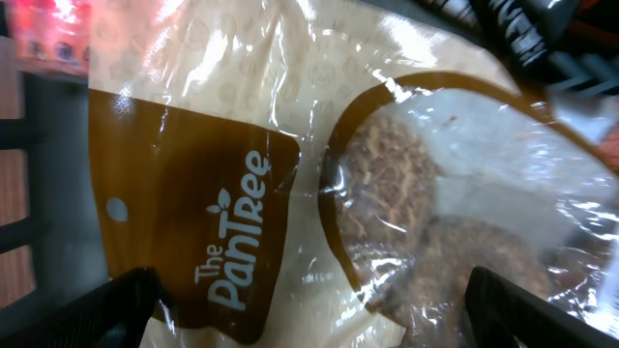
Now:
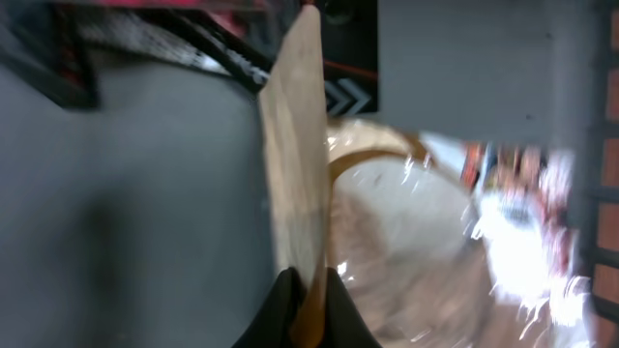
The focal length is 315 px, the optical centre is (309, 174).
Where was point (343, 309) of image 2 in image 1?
on the gripper
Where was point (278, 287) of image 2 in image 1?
on the gripper
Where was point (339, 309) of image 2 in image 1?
on the gripper
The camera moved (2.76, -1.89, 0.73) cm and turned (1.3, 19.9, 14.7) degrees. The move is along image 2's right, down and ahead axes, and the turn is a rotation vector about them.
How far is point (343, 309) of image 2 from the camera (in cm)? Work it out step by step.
Match in image 1: it moves with the camera, so can't triangulate
Depth ≈ 6.8 cm
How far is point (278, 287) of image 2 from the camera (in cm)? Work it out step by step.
Match in image 1: it moves with the camera, so can't triangulate
Depth ≈ 7.9 cm
